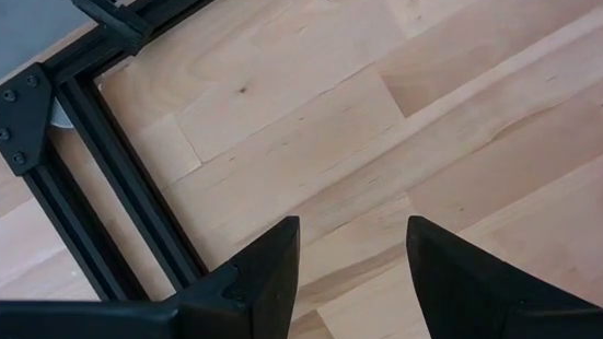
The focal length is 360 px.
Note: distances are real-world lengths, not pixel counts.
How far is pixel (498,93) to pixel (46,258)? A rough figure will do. 37 centimeters
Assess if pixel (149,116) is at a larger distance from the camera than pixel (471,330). yes
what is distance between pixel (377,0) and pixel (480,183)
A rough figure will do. 15 centimeters
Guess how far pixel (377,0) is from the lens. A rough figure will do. 25 centimeters
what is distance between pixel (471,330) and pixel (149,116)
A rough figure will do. 27 centimeters
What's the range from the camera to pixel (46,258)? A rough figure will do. 29 centimeters
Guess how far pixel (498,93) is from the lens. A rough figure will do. 25 centimeters
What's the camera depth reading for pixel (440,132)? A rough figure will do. 25 centimeters
